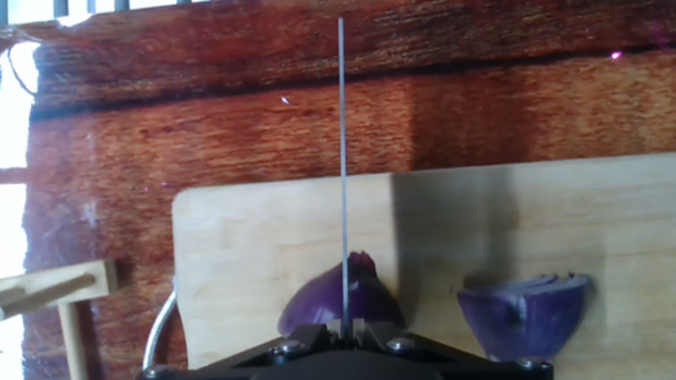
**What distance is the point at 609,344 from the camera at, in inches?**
13.6 inches

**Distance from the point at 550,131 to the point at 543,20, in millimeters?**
71 millimeters

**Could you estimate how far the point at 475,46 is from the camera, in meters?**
0.365 meters

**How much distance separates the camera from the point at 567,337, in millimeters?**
325 millimeters

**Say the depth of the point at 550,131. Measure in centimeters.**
36.3 centimeters

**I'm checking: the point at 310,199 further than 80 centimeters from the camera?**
no

